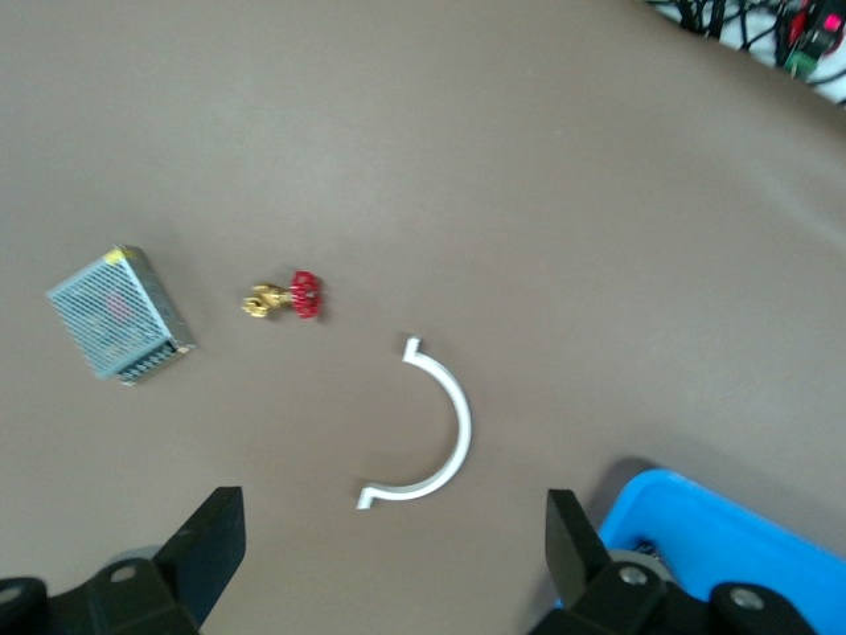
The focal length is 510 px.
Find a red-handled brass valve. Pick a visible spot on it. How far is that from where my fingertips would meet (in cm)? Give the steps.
Where the fingertips would meet: pixel (395, 517), depth ~ 16.4 cm
Red-handled brass valve: pixel (300, 296), depth ~ 52.8 cm
Ahead = object depth - fingertip depth = 52.8 - 16.4 = 36.4 cm
Right of the fingertips ~ -12.0 cm
Down from the fingertips ~ -8.9 cm
Straight-line distance = sqrt(ahead**2 + right**2 + down**2) = sqrt(36.4**2 + (-12.0)**2 + (-8.9)**2) = 39.3 cm
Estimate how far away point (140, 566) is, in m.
0.110
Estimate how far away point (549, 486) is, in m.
0.573
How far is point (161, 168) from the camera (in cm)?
57.4
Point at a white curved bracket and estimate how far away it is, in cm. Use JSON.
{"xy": [374, 490], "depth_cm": 56.3}
